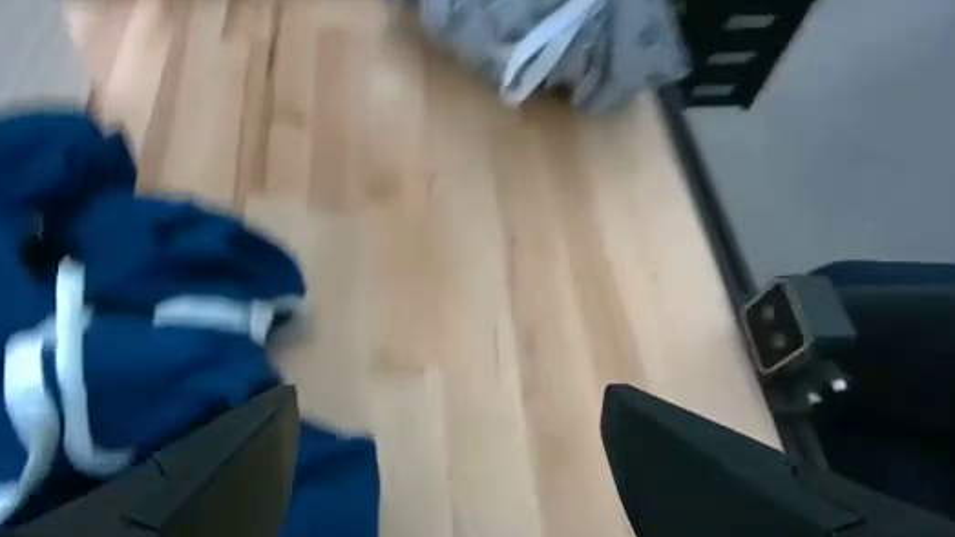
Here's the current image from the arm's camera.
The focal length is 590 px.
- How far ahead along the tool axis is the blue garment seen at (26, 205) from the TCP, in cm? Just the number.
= 18.8
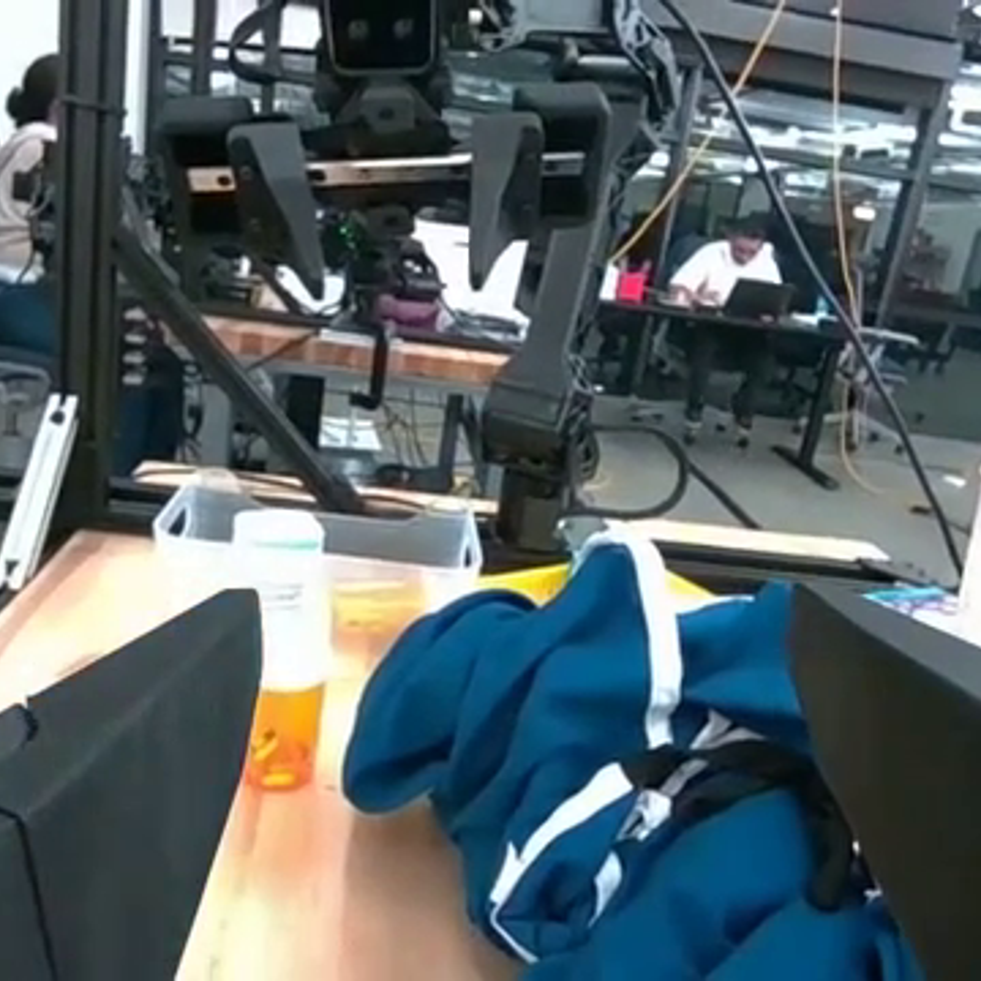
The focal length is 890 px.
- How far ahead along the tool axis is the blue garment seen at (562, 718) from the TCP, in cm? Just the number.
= 18.1
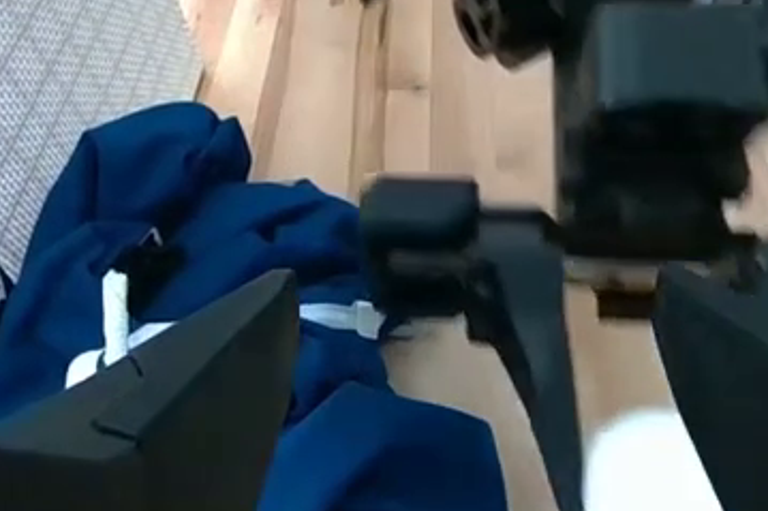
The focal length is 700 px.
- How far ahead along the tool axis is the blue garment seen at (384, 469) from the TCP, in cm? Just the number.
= 7.9
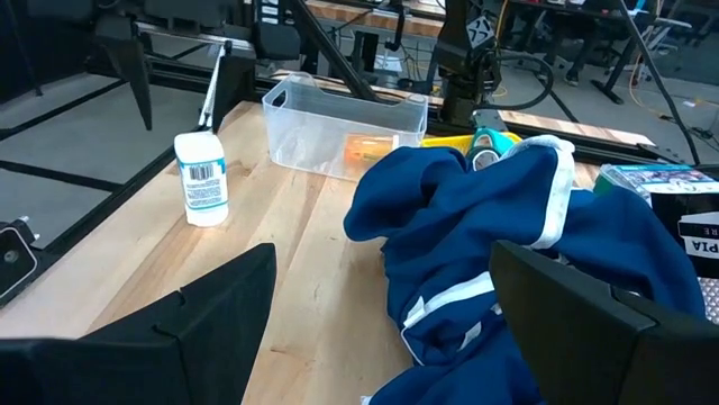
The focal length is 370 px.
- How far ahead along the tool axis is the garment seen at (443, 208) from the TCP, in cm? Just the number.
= 10.9
